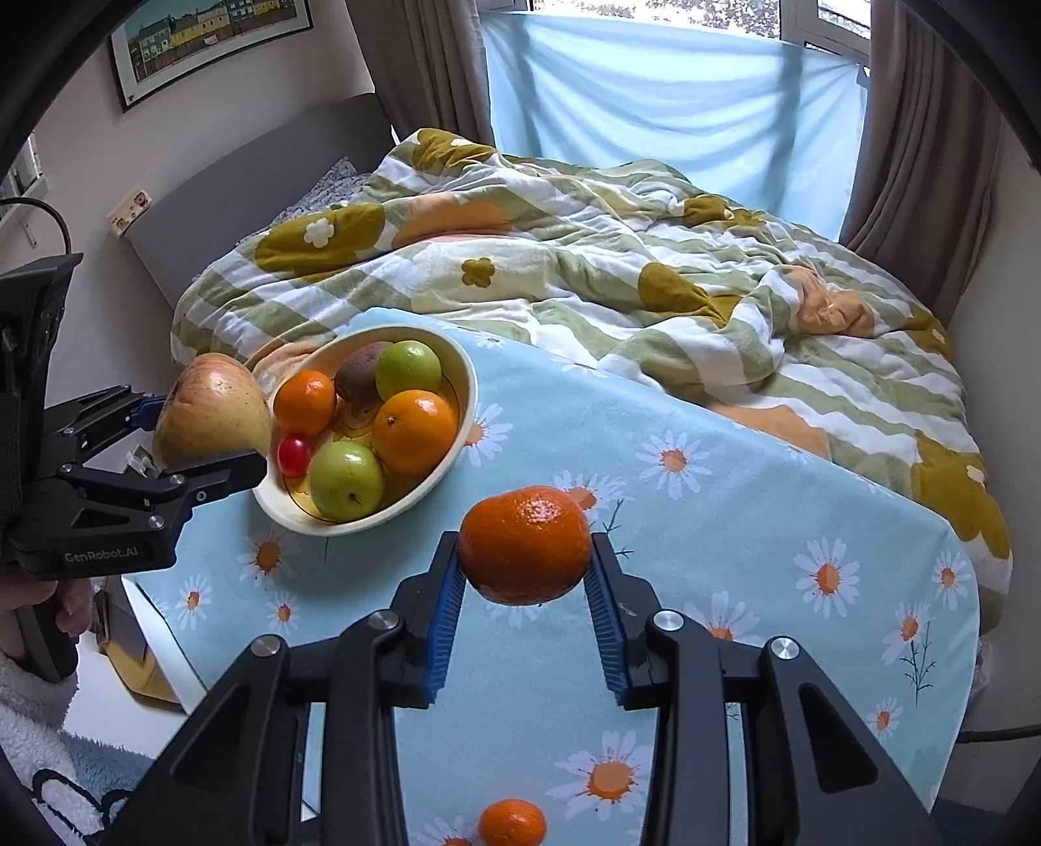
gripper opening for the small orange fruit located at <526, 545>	0.035 meters.
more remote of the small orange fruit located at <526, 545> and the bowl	The bowl.
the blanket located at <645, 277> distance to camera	0.612 meters.
